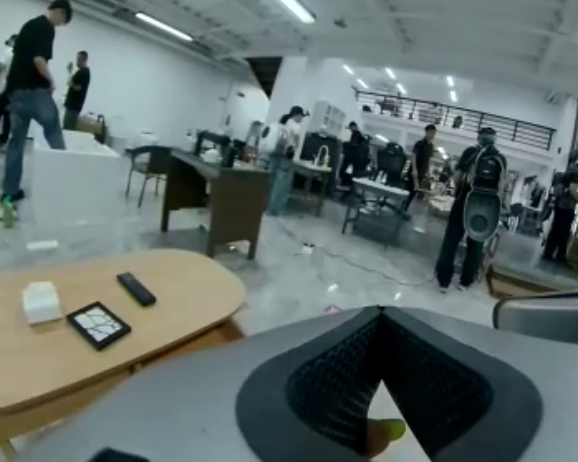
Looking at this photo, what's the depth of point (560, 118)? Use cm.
Somewhere near 237.6 cm.
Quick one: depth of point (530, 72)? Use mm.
It's 1675 mm away.
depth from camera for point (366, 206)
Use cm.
Approximately 353.9 cm.
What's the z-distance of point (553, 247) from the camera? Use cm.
Roughly 236.6 cm.
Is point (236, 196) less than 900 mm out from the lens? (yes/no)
No
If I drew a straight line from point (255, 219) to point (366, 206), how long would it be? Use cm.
roughly 201.8 cm
